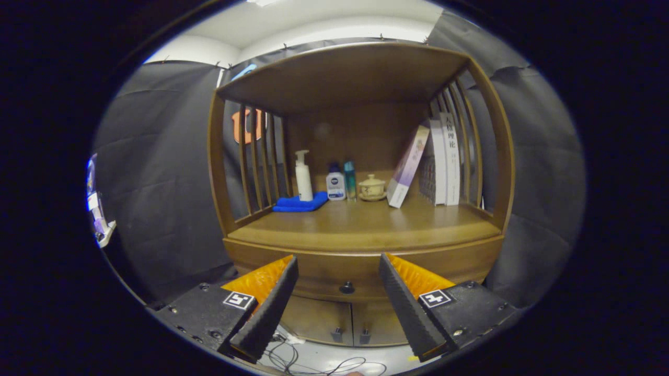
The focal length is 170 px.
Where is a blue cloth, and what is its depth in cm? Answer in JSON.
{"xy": [298, 203], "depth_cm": 47.2}
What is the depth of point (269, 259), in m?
0.255
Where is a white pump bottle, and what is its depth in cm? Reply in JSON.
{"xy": [303, 176], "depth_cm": 53.4}
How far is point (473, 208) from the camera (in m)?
0.275
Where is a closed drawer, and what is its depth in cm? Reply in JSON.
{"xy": [361, 271], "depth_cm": 21.9}
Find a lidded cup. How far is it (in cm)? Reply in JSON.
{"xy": [372, 188], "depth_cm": 47.6}
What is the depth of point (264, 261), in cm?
26.0
